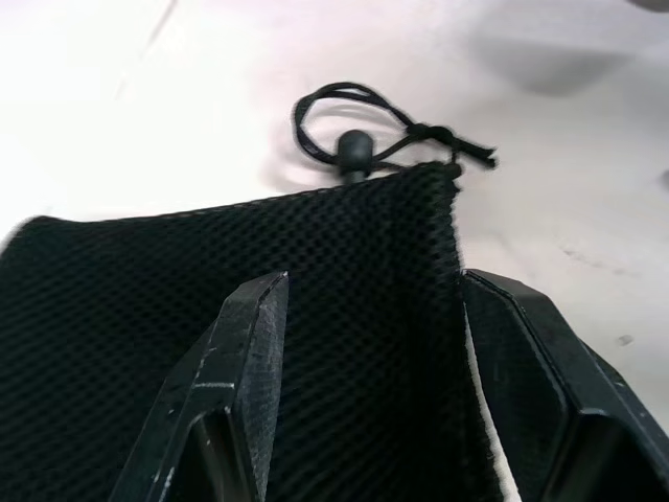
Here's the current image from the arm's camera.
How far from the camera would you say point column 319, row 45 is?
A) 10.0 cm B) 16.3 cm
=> B) 16.3 cm
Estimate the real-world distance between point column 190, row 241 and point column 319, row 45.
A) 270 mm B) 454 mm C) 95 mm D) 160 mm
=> C) 95 mm
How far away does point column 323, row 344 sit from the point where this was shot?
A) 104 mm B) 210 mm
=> A) 104 mm
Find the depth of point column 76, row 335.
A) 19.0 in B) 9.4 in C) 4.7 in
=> C) 4.7 in
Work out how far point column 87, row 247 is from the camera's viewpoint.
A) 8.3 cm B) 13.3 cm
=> B) 13.3 cm
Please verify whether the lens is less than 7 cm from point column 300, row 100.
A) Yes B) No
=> B) No
